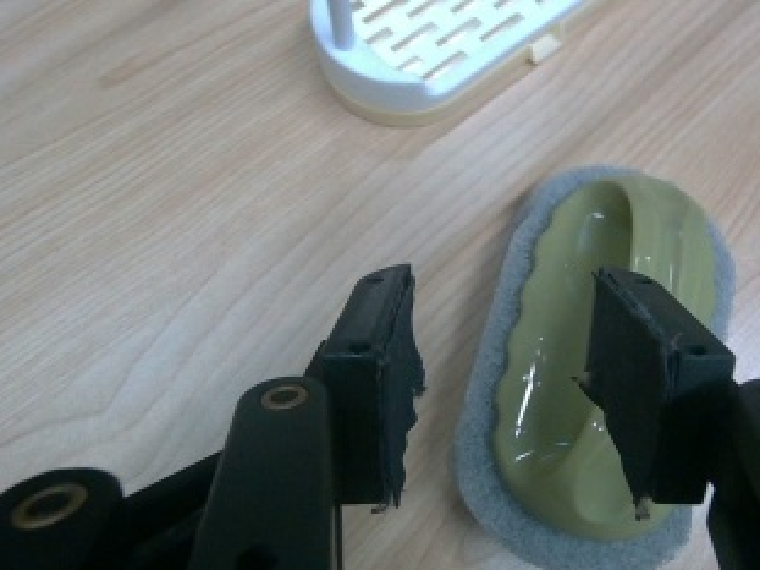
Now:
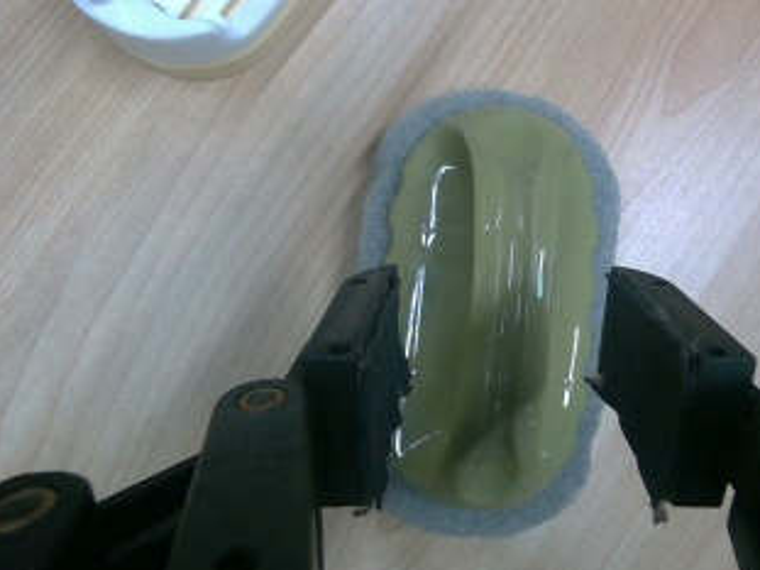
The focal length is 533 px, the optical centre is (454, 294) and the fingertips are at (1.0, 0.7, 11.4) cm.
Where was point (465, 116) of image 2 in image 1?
[616, 178]
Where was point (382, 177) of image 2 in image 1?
[531, 217]
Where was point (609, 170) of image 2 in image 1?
[727, 252]
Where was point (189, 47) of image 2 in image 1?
[395, 93]
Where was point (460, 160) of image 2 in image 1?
[610, 210]
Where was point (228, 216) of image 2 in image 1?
[381, 232]
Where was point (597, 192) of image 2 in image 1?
[717, 267]
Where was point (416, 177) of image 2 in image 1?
[564, 220]
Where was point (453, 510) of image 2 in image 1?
[551, 536]
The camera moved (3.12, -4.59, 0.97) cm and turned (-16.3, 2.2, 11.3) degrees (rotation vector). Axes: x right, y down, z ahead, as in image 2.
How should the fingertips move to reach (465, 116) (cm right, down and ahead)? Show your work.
Match in image 1: (616, 178)
Lens distortion: small
Without the rotation = (616, 178) rotated by (16.3, -2.2, -11.3) degrees = (567, -26)
Parallax in y = -26 - 116 = -142 px
Pixels from centre = -26 - 294 = -320 px
Depth = (focal length * move down - pixels from centre * move ahead) / parallax = (533 * (-4.59) - (-320) * 0.97) / (-142) = (-2446.47 - (-310.4)) / (-142) = -2136.07 / (-142) = 15.0 cm
Right of the camera = (x - centre x) * depth / focal length = (465 - 454) * 15.0 / 533 = 0.3 cm
Down from the camera = (y - centre y) * depth / focal length = (116 - 294) * 15.0 / 533 = -5.0 cm
From the fingertips = (right, down, depth) - fingertips = (0.3, -5.0, 15.0) - (1.0, 0.7, 11.4) = (-0.7, -5.7, 3.6) cm
Is that point where the fingertips would close? no
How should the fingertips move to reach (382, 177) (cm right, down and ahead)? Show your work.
Match in image 1: (531, 217)
Lens distortion: small
Without the rotation = (531, 217) rotated by (16.3, -2.2, -11.3) degrees = (482, 39)
Parallax in y = 39 - 177 = -138 px
Pixels from centre = 39 - 294 = -255 px
Depth = (focal length * move down - pixels from centre * move ahead) / parallax = (533 * (-4.59) - (-255) * 0.97) / (-138) = (-2446.47 - (-247.35)) / (-138) = -2199.12 / (-138) = 15.9 cm
Right of the camera = (x - centre x) * depth / focal length = (382 - 454) * 15.9 / 533 = -2.1 cm
Down from the camera = (y - centre y) * depth / focal length = (177 - 294) * 15.9 / 533 = -3.5 cm
From the fingertips = (right, down, depth) - fingertips = (-2.1, -3.5, 15.9) - (1.0, 0.7, 11.4) = (-3.1, -4.2, 4.5) cm
Is that point where the fingertips would close? no
